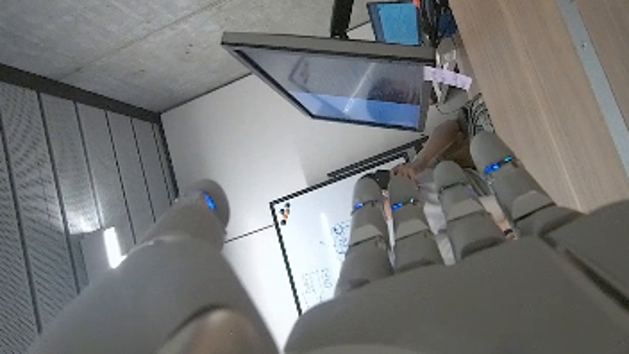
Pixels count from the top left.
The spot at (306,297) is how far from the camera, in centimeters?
Relative to the camera, the spot at (306,297) sits at a depth of 210.6 cm.
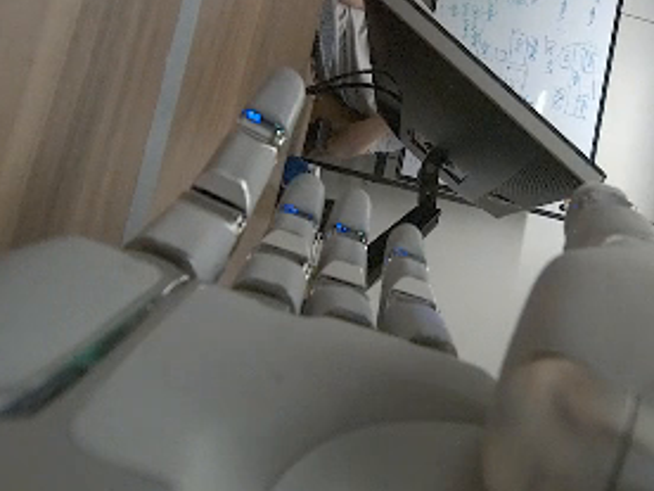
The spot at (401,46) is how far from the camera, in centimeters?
Relative to the camera, the spot at (401,46) sits at a depth of 66.9 cm.
